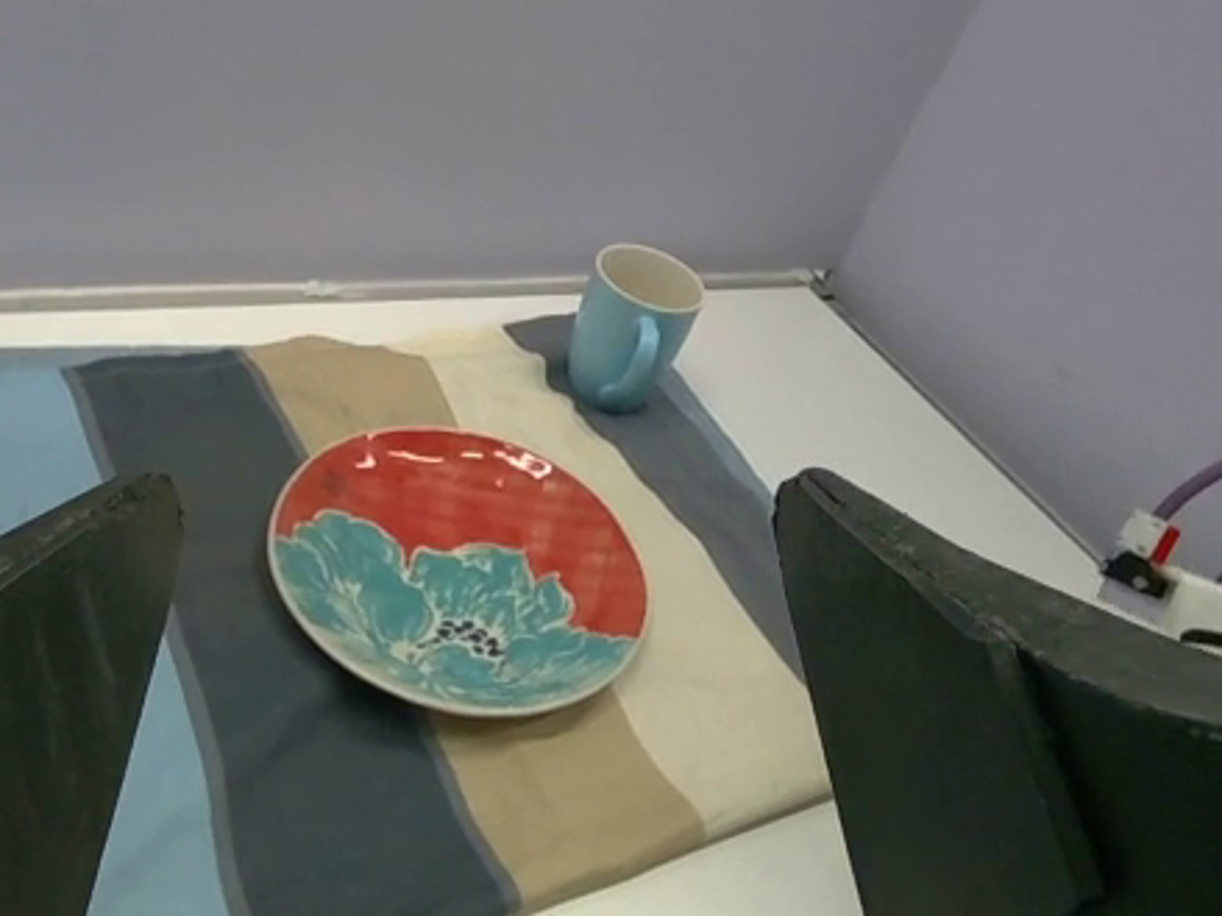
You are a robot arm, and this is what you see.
A grasp on the blue mug at (644, 293) requires a jaw opening of about 7.1cm.
The maximum extent of the blue mug at (644, 293) is roughly 12.5cm.
The distance from the camera to the placemat at (310, 828) is 47.8cm.
By my estimate, the blue mug at (644, 293) is 79.2cm from the camera.
The vector from the blue mug at (644, 293) to the placemat at (310, 828) has a length of 44.4cm.
